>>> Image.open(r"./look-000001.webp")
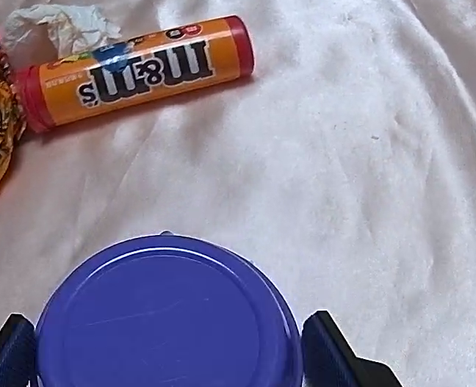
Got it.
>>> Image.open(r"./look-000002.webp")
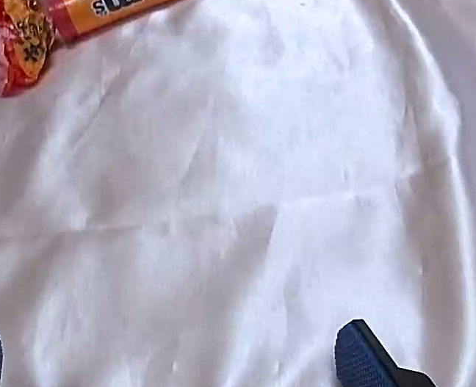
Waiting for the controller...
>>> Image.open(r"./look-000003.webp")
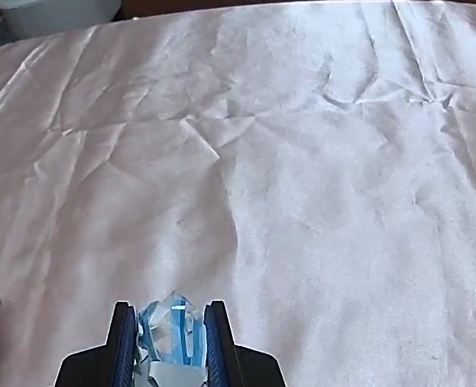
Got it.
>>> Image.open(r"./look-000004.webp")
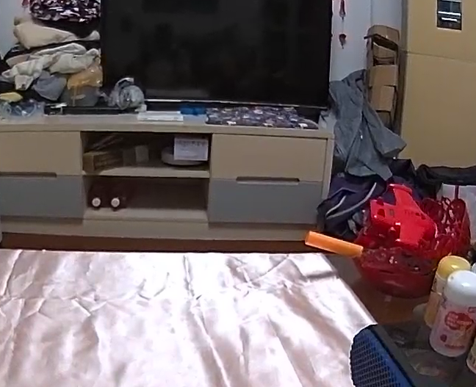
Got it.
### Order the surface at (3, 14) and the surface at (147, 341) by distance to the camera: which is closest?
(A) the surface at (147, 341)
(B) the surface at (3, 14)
A

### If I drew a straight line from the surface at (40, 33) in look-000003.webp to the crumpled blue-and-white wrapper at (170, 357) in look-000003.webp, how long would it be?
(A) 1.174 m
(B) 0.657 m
A

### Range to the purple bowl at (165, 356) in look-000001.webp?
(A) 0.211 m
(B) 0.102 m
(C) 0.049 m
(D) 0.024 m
B

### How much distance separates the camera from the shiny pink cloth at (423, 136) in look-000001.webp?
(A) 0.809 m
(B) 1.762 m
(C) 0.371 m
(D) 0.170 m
D

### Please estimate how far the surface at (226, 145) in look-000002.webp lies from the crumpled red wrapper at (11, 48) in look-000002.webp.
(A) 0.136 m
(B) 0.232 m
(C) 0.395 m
A

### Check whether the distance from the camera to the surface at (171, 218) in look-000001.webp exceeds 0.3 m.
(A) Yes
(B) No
B

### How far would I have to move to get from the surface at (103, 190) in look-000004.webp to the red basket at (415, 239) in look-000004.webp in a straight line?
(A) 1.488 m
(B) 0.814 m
A

